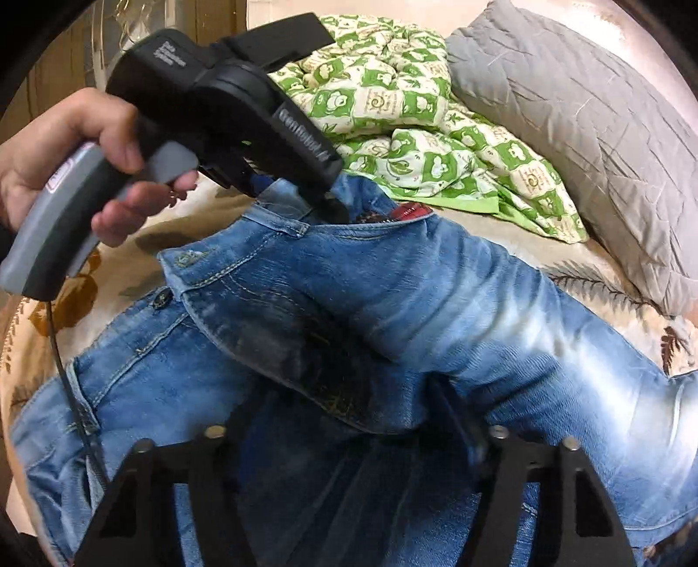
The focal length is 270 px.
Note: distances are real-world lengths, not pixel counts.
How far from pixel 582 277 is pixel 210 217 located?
1.228 ft

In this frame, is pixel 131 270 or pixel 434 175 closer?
pixel 131 270

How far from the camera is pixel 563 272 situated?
0.656 feet

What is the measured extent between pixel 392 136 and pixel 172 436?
31.2cm

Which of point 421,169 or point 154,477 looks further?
point 421,169

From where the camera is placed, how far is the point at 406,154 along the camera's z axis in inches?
9.28

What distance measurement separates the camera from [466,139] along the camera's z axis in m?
0.258

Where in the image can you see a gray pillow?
(580, 127)

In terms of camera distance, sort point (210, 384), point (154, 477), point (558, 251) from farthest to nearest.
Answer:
point (558, 251), point (210, 384), point (154, 477)

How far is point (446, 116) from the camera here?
0.866ft

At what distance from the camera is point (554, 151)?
0.207 meters

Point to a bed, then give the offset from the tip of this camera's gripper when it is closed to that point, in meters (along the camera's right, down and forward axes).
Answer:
(514, 244), offset (0.155, -0.095, 0.090)

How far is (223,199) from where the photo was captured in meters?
0.240

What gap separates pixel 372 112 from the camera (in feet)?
0.736

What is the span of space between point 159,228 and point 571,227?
1.500 feet

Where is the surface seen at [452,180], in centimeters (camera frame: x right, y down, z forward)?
(10.4, -13.1, 24.6)

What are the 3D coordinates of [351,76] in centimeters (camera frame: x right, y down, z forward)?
(-0.1, -25.3, 21.6)

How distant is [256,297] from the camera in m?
0.111

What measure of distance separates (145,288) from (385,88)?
0.298 meters
